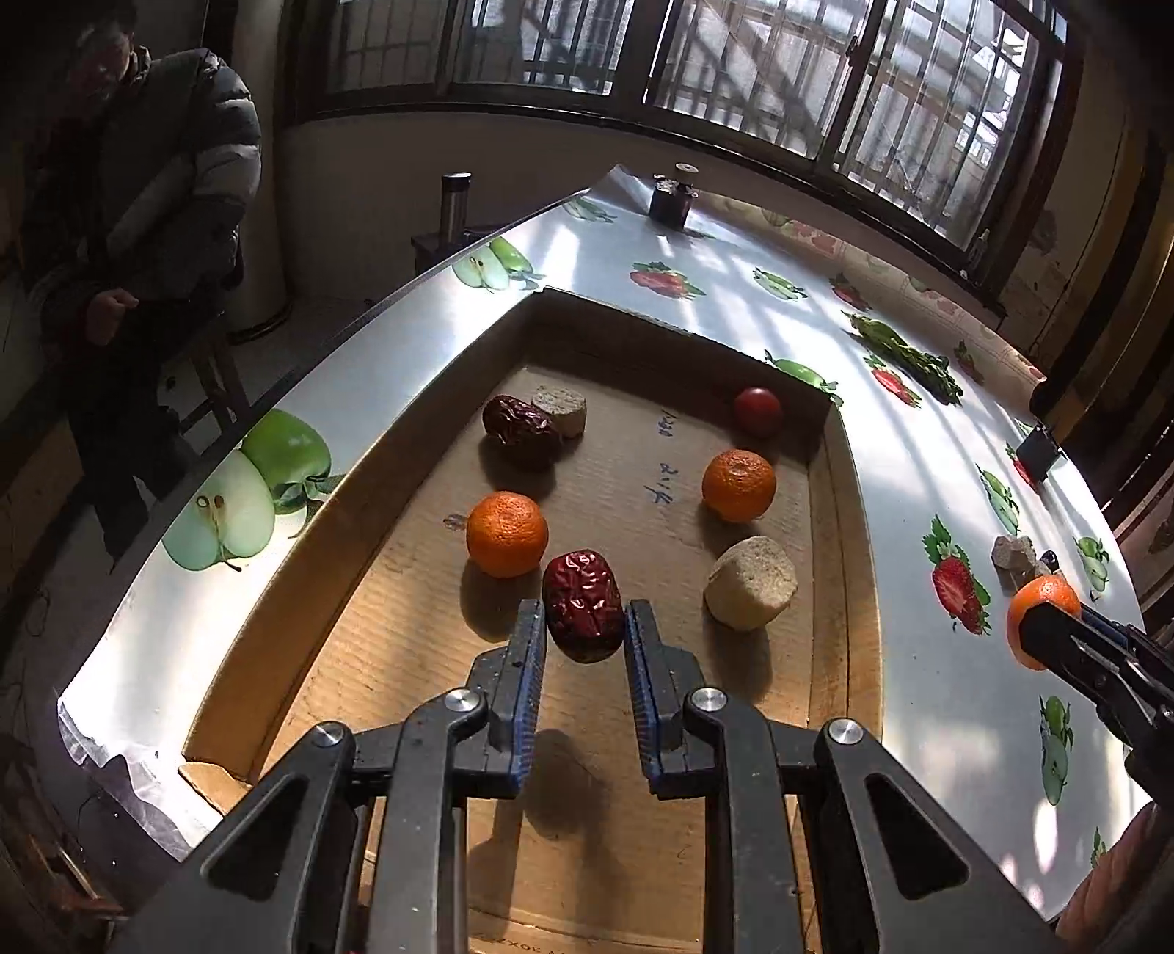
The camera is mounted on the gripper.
**At which pixel can you see the cardboard tray, and how far away, in inches?**
825,557, 8.0in

**Point to a small red fruit.**
757,410

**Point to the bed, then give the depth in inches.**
not in frame

**Need the dark date near 519,428's length. Report lengths in inches. Number only.**
1.6

**Give a pixel on a red date, and its distance along the optical axis in inches.**
582,605, 4.6in

